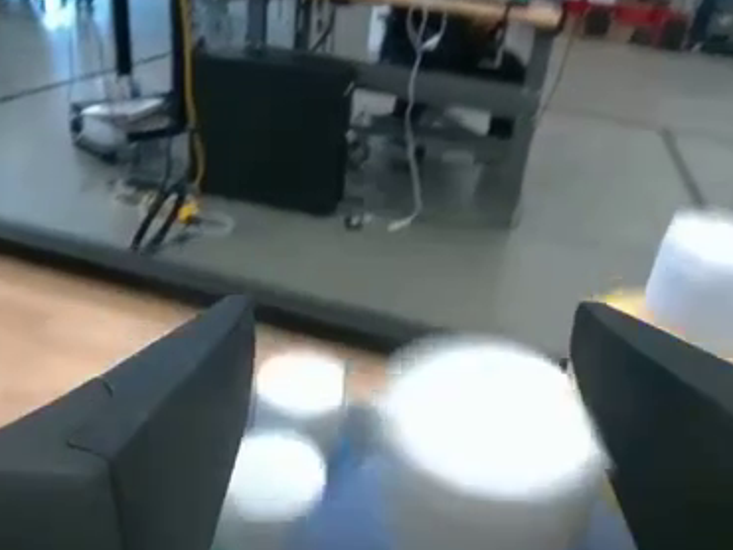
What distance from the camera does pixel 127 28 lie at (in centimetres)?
292.8

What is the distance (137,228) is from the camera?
2205 mm

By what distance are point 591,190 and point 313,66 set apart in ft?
5.10

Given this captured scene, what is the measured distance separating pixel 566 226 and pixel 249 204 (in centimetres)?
130.7

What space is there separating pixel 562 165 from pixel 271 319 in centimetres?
323.9

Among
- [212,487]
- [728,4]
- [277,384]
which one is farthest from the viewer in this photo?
[728,4]

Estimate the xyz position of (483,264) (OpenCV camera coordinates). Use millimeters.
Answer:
(419, -40, 2308)

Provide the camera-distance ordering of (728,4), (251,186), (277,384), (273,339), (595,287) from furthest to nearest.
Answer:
(728,4) → (251,186) → (595,287) → (273,339) → (277,384)

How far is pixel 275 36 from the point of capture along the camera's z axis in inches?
108.43

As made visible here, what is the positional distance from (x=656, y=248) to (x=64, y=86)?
3226 mm

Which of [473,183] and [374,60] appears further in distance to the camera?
[473,183]

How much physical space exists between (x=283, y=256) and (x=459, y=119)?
1060 millimetres

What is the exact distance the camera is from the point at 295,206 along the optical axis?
248.5cm

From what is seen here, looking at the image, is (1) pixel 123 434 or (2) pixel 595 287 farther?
(2) pixel 595 287

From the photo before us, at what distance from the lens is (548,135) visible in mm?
3812

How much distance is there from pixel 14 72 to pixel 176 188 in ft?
6.89

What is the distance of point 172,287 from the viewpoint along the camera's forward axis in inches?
15.59

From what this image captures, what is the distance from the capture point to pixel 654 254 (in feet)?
8.40

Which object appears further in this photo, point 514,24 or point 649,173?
point 649,173

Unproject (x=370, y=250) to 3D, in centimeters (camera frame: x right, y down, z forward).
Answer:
(1.4, -9.0, 230.2)

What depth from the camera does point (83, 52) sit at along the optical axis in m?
4.11

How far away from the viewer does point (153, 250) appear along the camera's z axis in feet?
6.91

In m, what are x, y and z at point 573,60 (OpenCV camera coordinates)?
(1.752, -1.811, 5.350)
